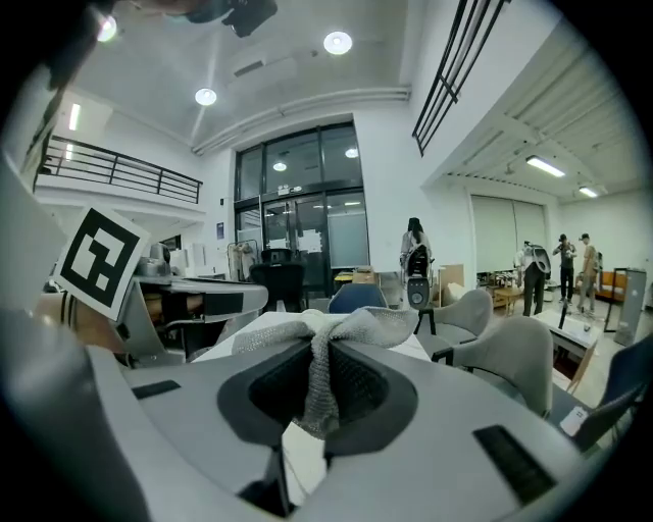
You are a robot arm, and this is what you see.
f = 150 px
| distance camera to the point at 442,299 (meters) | 2.34 |
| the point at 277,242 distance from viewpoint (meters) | 3.69 |
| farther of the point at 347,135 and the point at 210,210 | point at 210,210 |
